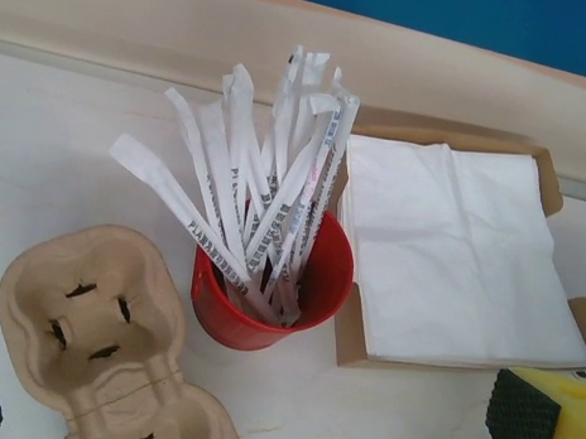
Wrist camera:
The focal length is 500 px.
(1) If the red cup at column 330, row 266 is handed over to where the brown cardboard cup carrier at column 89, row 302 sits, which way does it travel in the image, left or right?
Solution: Left
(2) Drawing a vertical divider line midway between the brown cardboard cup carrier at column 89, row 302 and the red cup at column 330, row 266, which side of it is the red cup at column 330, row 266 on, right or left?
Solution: Right
